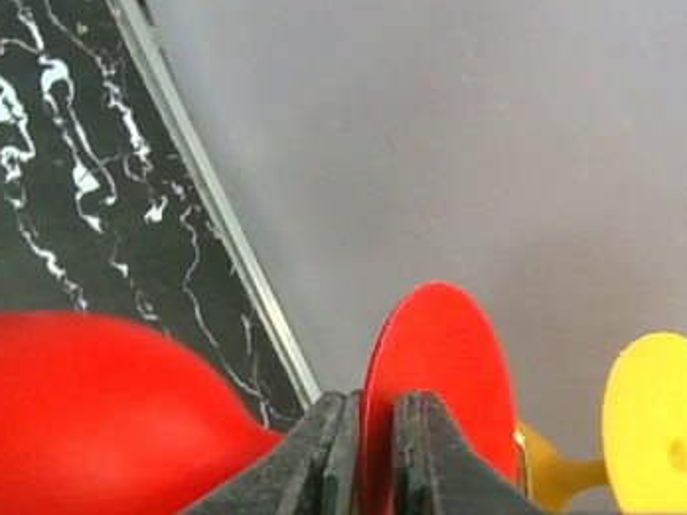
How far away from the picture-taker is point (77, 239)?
1.643 feet

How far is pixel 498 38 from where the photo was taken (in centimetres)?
38.2

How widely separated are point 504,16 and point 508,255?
4.76 inches

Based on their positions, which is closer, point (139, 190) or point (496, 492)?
point (496, 492)

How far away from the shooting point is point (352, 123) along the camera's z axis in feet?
1.581

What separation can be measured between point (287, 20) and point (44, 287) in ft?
0.726

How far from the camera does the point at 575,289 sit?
385mm

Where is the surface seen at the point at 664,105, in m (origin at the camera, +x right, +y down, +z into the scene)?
(0.137, -0.065, 0.325)

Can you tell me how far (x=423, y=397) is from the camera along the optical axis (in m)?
0.133

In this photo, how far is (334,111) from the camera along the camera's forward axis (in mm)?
492

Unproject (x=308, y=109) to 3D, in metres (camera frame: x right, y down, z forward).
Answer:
(-0.021, -0.094, 0.511)

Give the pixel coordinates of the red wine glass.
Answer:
(40, 429)

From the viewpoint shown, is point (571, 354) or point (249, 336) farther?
point (249, 336)

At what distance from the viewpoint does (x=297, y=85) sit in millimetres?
515

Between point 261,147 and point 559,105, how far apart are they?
25.4cm

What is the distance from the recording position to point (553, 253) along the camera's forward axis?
390mm

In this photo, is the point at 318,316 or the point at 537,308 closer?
the point at 537,308

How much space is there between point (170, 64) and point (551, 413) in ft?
1.282
